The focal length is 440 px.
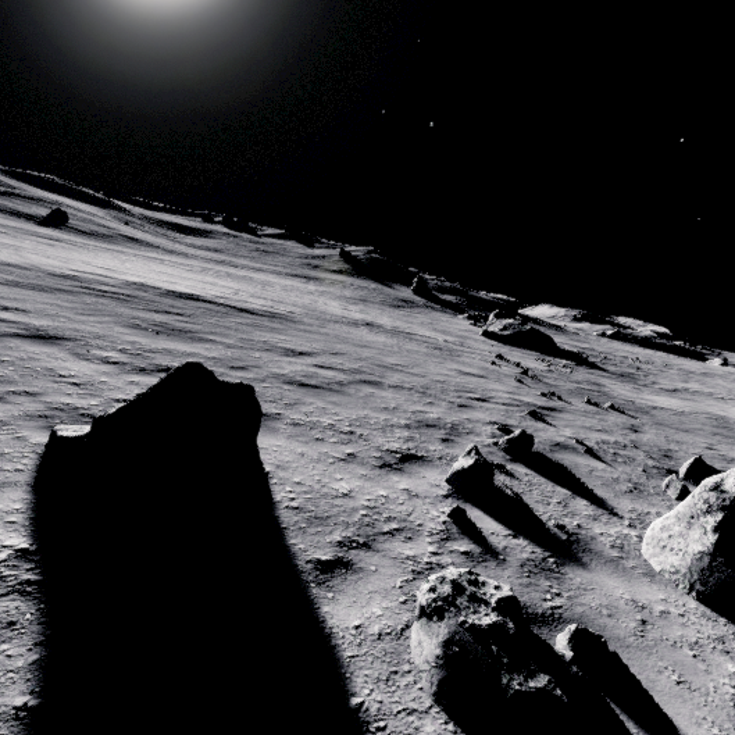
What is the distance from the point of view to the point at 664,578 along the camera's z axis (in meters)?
4.29

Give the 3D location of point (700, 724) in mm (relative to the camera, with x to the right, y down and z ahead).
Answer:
(2000, 2138, 2620)

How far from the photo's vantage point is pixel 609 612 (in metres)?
3.53

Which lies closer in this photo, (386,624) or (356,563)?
(386,624)

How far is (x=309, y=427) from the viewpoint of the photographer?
20.2ft

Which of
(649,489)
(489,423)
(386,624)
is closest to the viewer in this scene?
(386,624)

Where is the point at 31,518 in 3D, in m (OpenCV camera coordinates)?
(-2.23, 1.01, 3.03)

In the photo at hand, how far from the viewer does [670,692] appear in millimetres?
2819

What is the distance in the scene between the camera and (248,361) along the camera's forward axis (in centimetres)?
910

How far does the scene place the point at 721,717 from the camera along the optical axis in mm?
2710

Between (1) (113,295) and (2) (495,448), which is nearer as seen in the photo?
(2) (495,448)

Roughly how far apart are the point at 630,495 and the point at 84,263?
2083cm

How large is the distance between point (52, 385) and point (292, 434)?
291 centimetres

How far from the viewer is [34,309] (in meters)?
9.21

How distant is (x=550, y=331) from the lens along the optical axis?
6700cm

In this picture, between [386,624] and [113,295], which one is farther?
[113,295]

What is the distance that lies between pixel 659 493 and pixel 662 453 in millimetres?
3316

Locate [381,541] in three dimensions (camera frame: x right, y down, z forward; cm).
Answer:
(13, 147, 378)

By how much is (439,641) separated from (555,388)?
14365mm

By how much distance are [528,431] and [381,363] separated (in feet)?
15.8

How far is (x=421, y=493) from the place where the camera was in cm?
490

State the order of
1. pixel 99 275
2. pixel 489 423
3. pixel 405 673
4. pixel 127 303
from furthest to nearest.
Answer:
pixel 99 275
pixel 127 303
pixel 489 423
pixel 405 673

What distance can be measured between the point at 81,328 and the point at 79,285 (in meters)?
5.94
